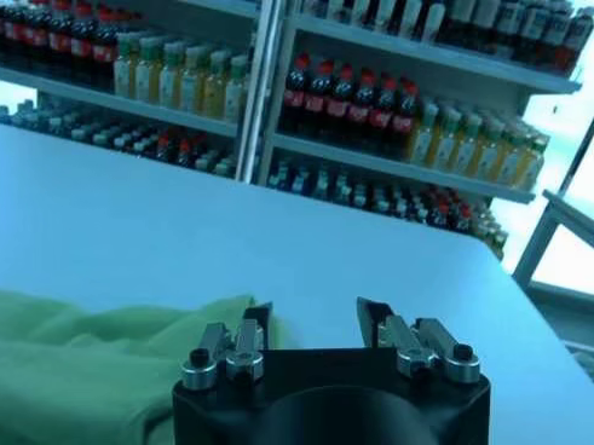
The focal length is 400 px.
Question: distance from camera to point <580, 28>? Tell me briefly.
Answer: Roughly 1.079 metres.

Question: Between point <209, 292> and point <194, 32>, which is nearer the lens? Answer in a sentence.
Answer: Point <209, 292> is closest.

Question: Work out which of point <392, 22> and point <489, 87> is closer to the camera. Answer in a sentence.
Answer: Point <392, 22> is the nearer one.

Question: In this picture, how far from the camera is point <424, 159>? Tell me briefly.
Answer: Maybe 1.190 metres.

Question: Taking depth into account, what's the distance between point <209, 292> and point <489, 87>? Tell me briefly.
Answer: Roughly 1.297 metres.

